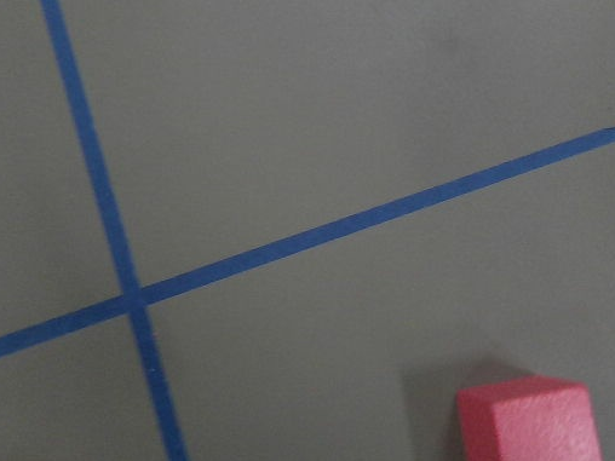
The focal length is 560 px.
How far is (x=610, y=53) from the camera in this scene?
1.240 ft

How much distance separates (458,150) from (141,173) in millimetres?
192

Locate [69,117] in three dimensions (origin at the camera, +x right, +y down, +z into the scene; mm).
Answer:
(-136, -65, 328)

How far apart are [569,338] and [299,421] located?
0.171 m

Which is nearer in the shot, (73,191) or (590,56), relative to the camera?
(73,191)

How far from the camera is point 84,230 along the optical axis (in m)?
0.317

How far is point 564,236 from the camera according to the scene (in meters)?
0.350

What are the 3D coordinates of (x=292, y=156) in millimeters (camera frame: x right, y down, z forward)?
(-9, -44, 336)

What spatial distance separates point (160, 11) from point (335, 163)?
142 millimetres

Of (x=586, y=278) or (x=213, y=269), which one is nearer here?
(x=213, y=269)

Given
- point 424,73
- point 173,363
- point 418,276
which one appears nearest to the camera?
point 173,363

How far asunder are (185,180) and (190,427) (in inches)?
5.36

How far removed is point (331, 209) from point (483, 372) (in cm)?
13.1

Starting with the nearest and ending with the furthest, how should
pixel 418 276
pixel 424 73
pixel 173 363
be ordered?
1. pixel 173 363
2. pixel 418 276
3. pixel 424 73

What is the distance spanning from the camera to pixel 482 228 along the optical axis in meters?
0.344

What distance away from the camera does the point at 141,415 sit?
306mm

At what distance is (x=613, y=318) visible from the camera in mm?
344

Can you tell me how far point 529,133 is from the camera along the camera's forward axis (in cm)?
35.9

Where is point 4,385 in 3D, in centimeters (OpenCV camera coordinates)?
(-15.7, 8.0, 30.1)

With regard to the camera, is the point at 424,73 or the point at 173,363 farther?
the point at 424,73

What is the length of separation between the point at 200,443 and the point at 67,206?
0.149 meters

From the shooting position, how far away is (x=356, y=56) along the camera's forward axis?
1.157 feet

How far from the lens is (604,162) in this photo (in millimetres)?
363
